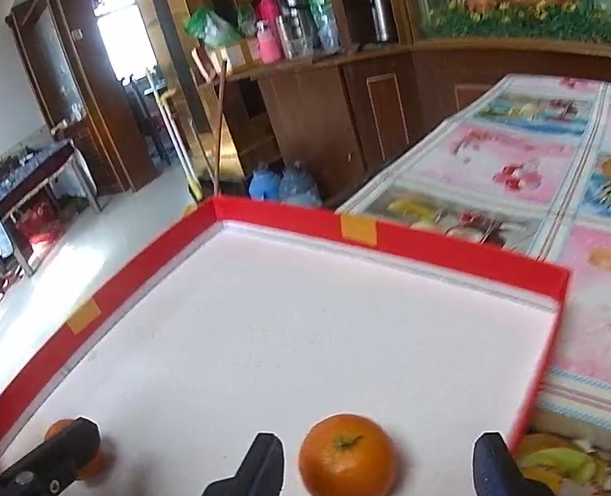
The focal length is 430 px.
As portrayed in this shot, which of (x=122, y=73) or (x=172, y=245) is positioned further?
(x=122, y=73)

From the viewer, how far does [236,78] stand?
1.696m

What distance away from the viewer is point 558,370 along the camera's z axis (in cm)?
16.4

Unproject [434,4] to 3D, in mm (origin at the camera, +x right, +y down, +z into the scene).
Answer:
(381, -846, 1235)

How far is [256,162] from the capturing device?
2.150 metres

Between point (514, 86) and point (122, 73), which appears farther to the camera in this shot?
point (122, 73)

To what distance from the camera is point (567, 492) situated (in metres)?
0.117

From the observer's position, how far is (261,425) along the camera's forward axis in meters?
0.179

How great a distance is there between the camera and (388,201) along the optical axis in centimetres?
31.9

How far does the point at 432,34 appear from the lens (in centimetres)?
127.1

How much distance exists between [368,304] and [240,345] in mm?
72

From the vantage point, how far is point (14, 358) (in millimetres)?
1946

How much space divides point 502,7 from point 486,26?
0.280ft

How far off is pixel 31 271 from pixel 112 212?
2.670ft

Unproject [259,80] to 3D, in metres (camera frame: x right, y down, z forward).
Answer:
(-0.199, -0.674, 1.618)

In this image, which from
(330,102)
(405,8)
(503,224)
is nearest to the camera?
(503,224)

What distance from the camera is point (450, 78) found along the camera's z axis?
4.161 feet

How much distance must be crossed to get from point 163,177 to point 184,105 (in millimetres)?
1525

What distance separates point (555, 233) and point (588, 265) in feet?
0.127

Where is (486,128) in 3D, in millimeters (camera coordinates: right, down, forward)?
(181, -132, 408)

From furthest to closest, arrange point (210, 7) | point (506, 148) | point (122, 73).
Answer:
1. point (122, 73)
2. point (210, 7)
3. point (506, 148)

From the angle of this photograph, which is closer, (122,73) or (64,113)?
(122,73)

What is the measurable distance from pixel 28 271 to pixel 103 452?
11.201 ft
